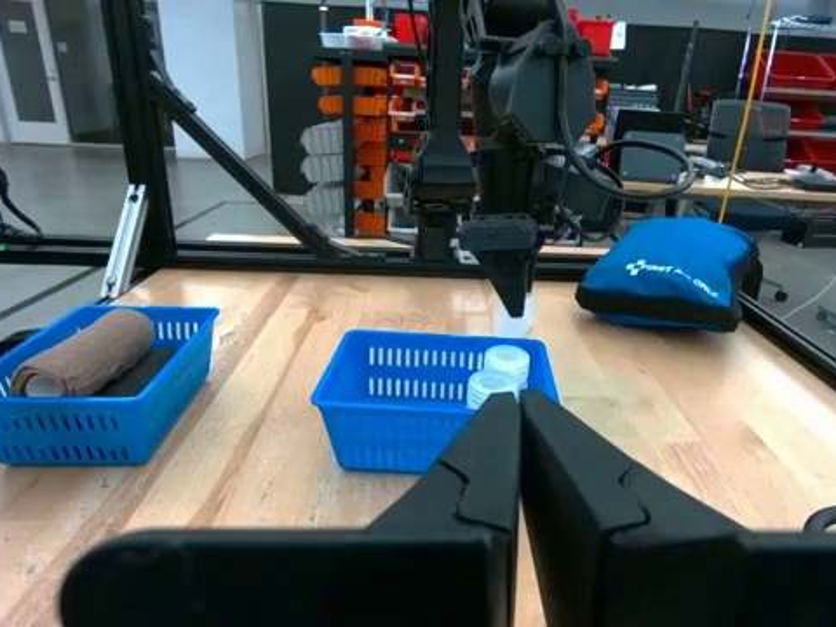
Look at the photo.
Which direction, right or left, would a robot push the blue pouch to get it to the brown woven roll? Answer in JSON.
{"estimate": "left"}
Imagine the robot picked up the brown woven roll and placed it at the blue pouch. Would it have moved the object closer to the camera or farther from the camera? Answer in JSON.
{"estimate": "farther"}
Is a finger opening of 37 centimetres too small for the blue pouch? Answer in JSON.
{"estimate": false}
